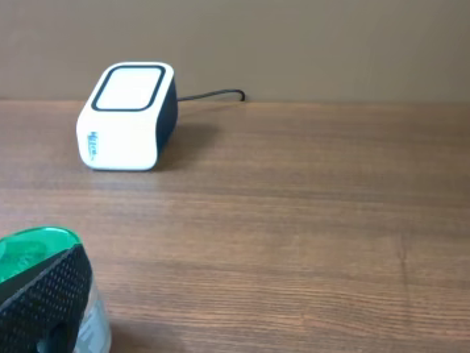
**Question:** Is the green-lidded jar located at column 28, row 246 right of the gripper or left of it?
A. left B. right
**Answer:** A

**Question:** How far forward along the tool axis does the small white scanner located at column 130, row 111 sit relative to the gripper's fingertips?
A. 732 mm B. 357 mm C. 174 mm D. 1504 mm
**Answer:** B

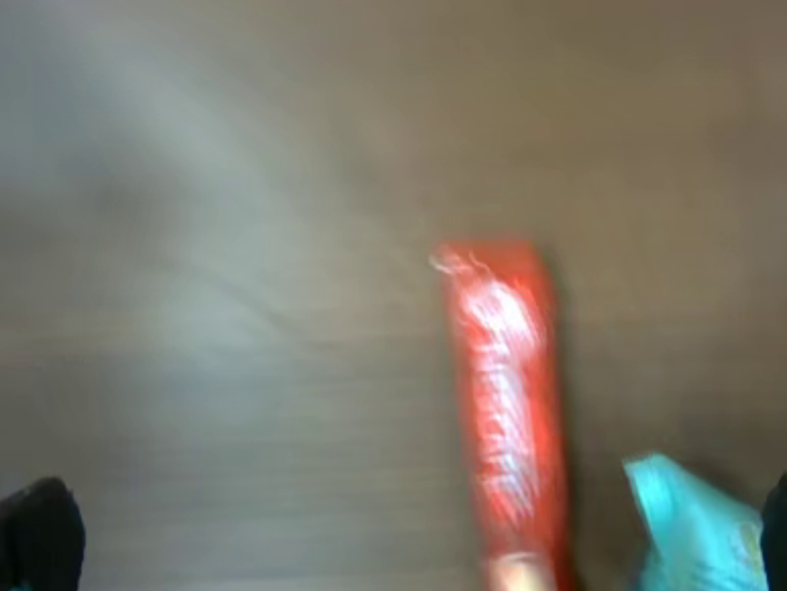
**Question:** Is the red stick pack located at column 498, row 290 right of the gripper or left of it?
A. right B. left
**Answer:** A

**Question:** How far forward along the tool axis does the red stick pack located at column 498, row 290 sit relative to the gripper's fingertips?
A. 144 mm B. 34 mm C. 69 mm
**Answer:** A

